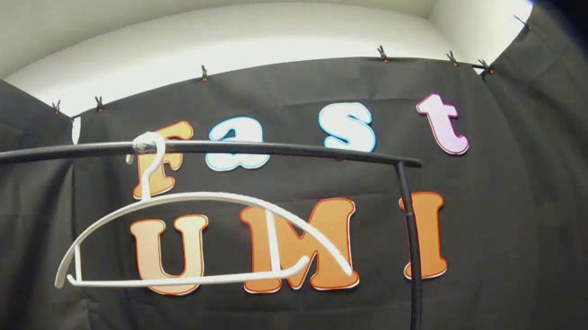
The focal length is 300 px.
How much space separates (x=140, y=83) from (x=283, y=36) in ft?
2.600

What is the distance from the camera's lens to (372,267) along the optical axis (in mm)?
855

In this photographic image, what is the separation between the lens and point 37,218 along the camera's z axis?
73.0cm

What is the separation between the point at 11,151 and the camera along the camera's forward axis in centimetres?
22.5

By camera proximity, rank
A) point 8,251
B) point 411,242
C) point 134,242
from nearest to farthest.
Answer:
point 411,242 → point 8,251 → point 134,242

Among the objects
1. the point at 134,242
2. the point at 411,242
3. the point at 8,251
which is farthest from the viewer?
the point at 134,242

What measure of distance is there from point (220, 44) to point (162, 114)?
0.630 metres

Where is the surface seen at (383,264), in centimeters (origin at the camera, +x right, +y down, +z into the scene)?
(30.9, 33.5, 85.7)

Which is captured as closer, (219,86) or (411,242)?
(411,242)

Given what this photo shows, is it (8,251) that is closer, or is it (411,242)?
(411,242)

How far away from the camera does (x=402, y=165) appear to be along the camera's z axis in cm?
48.4

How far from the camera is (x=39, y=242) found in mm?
702

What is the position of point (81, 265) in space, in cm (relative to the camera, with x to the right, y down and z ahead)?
(-82.3, 42.6, 83.0)

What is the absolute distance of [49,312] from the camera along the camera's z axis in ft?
2.021

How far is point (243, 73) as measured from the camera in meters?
1.159

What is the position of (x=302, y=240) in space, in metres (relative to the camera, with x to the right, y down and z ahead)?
(0.035, 0.271, 0.897)

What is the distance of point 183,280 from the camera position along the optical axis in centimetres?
24.8

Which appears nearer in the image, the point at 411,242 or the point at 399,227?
the point at 411,242

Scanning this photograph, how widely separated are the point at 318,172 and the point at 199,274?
57.5 cm

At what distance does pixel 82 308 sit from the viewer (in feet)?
2.509

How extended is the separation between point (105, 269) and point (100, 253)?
0.079 metres

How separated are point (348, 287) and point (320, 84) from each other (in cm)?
82.7

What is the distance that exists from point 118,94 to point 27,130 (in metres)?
0.510
